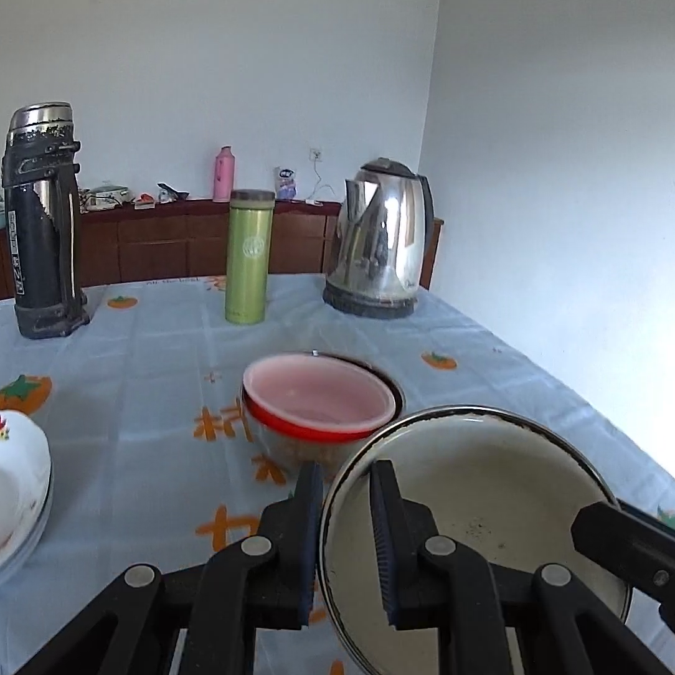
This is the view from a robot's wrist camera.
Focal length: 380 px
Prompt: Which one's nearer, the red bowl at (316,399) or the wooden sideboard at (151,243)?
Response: That would be the red bowl.

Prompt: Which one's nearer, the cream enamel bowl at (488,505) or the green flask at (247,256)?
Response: That would be the cream enamel bowl.

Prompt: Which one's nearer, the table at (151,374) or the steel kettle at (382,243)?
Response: That would be the table.

